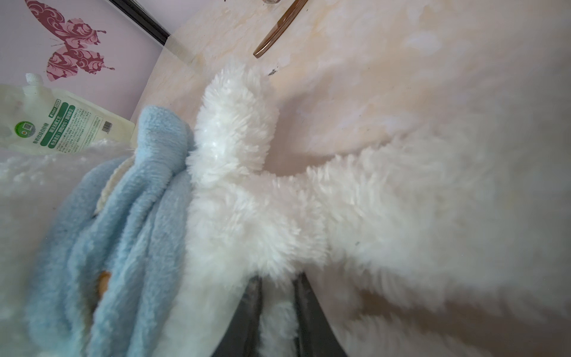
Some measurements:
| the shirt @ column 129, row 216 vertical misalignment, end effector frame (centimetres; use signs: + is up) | 2.1 |
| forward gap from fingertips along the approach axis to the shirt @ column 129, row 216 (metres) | 0.021 |
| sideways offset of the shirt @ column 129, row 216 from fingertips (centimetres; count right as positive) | -7.5 |
